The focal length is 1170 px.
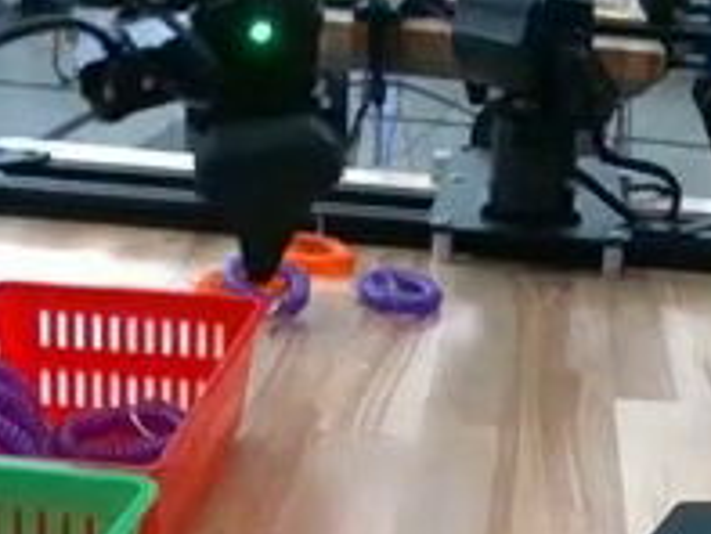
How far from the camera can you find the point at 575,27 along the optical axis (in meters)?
0.703

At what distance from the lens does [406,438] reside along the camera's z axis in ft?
1.687

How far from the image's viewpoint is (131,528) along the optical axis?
13.69 inches

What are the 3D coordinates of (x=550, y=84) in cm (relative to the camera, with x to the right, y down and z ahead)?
(12.0, -11.1, 71.6)

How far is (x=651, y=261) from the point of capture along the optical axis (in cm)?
74.0

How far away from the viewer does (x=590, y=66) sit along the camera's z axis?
72.1cm

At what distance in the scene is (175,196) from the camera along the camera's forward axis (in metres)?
0.822

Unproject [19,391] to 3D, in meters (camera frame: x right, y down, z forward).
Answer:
(-0.123, 0.049, 0.482)

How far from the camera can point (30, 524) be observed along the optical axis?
370 mm

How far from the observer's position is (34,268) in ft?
2.410

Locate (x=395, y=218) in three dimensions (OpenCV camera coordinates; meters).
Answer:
(0.029, -0.031, 0.778)

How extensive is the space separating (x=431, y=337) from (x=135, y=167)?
1.087 feet

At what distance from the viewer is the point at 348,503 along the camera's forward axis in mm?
463
